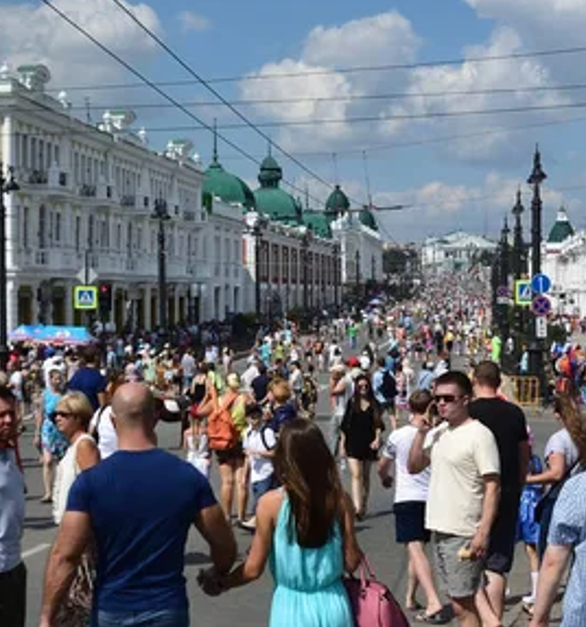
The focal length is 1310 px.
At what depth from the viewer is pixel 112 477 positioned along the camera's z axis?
527cm

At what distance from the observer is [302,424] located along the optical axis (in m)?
5.54

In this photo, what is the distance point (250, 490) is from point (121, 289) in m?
56.8

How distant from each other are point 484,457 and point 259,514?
7.59 feet

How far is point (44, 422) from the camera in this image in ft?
55.6

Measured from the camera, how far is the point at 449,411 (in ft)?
25.2

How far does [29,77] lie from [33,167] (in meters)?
3.98

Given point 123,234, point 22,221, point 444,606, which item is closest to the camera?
point 444,606

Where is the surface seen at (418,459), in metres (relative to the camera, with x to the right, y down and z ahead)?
(0.88, 1.03, 9.19)

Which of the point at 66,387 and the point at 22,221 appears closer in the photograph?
the point at 66,387

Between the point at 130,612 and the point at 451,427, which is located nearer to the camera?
the point at 130,612

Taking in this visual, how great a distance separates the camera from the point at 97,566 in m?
5.33

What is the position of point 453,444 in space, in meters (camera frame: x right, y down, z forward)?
(0.93, 0.76, 7.58)

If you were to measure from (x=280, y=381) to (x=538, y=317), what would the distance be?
1947 centimetres

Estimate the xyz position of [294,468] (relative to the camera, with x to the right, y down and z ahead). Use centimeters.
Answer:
(1, 63, 535)

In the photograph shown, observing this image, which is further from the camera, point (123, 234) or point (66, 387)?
point (123, 234)

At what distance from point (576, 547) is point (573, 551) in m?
0.04

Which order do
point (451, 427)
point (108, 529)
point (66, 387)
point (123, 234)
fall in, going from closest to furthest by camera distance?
1. point (108, 529)
2. point (451, 427)
3. point (66, 387)
4. point (123, 234)

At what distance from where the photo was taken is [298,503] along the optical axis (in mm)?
5328

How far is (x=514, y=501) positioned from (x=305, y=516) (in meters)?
3.41

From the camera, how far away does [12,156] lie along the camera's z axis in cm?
5560

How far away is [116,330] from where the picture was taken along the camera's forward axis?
2494 inches

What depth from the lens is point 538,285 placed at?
32598 millimetres
